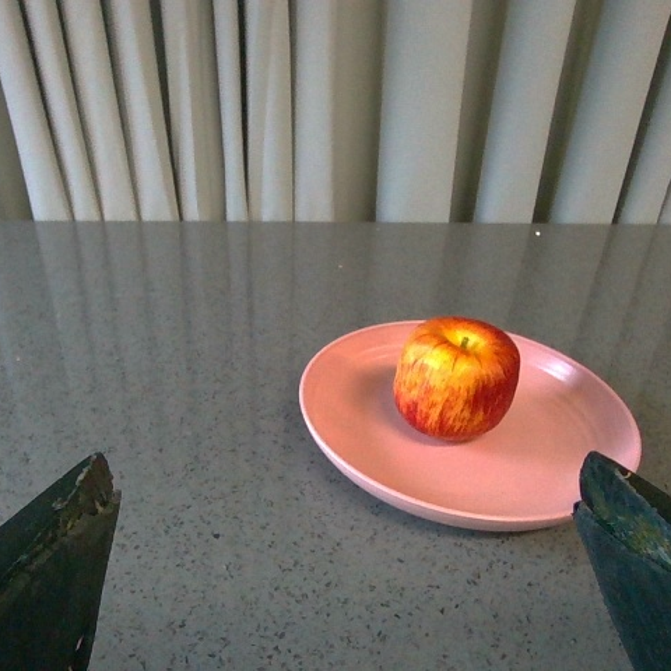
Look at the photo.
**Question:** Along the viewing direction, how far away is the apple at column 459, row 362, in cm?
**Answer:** 30.1 cm.

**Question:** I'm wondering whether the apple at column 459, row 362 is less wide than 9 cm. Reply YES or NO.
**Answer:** YES.

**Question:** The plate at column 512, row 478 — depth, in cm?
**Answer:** 31.0 cm.

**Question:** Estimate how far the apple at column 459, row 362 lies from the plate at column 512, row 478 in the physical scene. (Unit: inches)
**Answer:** 2.9 in.

